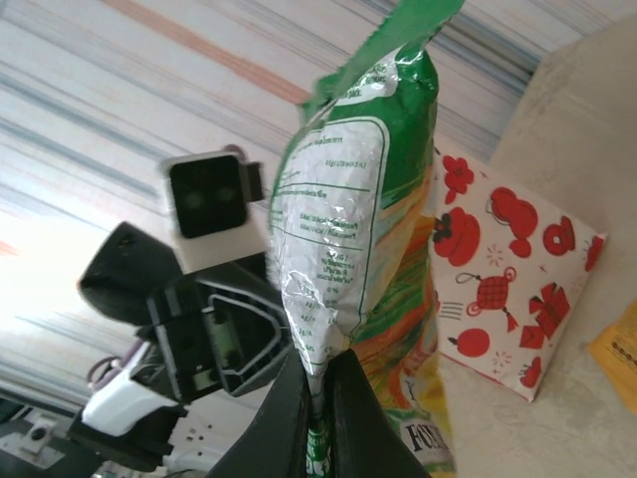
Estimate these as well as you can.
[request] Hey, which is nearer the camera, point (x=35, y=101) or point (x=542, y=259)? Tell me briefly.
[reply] Of point (x=35, y=101) and point (x=542, y=259), the one in front from the camera's view is point (x=542, y=259).
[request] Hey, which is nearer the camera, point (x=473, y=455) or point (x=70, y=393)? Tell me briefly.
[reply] Of point (x=473, y=455) and point (x=70, y=393), the one in front from the camera's view is point (x=473, y=455).
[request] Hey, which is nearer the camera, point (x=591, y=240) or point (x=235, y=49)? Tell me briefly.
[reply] Of point (x=591, y=240) and point (x=235, y=49), the one in front from the camera's view is point (x=591, y=240).
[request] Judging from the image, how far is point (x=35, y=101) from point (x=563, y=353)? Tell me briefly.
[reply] The Euclidean distance from point (x=35, y=101) to point (x=563, y=353) measures 955 millimeters.
